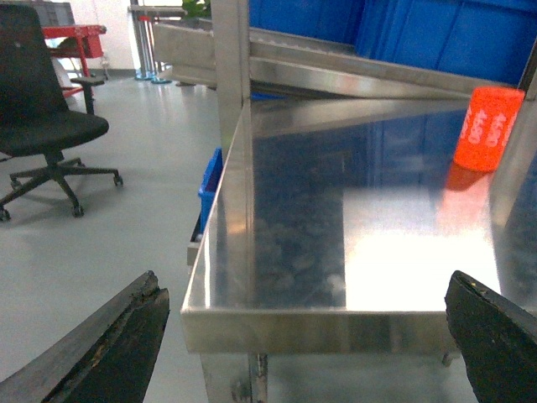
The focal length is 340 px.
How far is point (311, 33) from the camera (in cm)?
115.1
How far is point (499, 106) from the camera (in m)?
0.348
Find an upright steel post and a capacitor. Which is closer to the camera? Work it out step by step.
Upright steel post: pixel (232, 67), depth ≈ 65.4 cm
Capacitor: pixel (487, 128), depth ≈ 36.3 cm
Comparison: 36.3 < 65.4
Closer to the camera: capacitor
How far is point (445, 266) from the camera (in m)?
0.251
